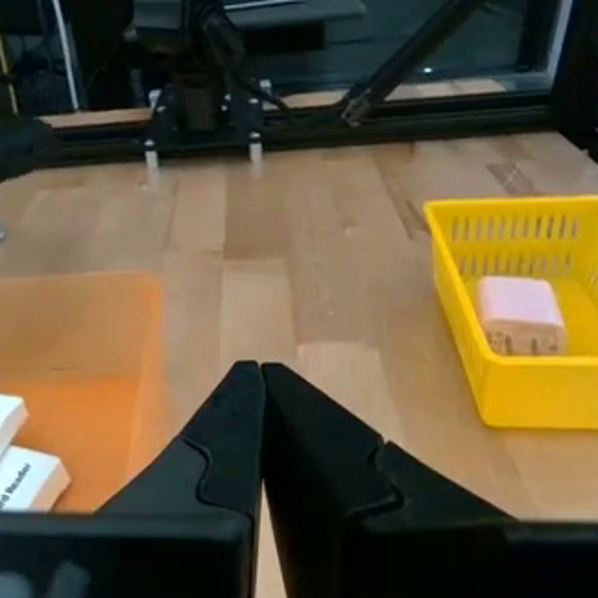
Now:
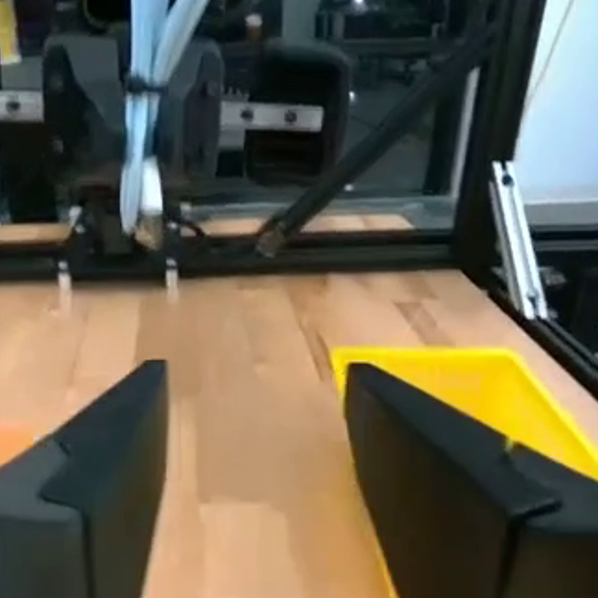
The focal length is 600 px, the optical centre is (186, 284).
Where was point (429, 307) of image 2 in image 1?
[524, 168]
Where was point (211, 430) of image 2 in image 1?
[304, 284]
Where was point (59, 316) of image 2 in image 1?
[150, 190]
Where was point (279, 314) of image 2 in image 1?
[366, 181]
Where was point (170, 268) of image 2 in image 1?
[254, 141]
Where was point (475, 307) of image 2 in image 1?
[574, 167]
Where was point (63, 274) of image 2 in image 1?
[150, 151]
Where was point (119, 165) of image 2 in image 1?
moved
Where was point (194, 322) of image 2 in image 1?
[281, 191]
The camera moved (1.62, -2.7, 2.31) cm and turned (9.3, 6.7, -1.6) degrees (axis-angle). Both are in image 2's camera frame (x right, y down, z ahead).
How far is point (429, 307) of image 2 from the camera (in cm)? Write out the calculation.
In image 1: (524, 168)
Lens distortion: small
Without the rotation = (524, 168) rotated by (-9.3, -6.7, 1.6) degrees = (434, 278)
Shift in y = 278 - 307 = -29 px
Pixels from centre = 278 - 284 = -6 px
Depth = (focal length · move down - pixels from centre · move ahead) / shift = (600 · (-2.7) - (-6) · 2.31) / (-29) = (-1620 - (-13.86)) / (-29) = -1606.14 / (-29) = 55.4 cm
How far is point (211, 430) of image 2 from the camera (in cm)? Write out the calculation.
In image 1: (304, 284)
Lens distortion: small
Without the rotation = (304, 284) rotated by (-9.3, -6.7, 1.6) degrees = (232, 384)
Shift in y = 384 - 430 = -46 px
Pixels from centre = 384 - 284 = 100 px
Depth = (focal length · move down - pixels from centre · move ahead) / shift = (600 · (-2.7) - 100 · 2.31) / (-46) = (-1620 - 231) / (-46) = -1851 / (-46) = 40.2 cm
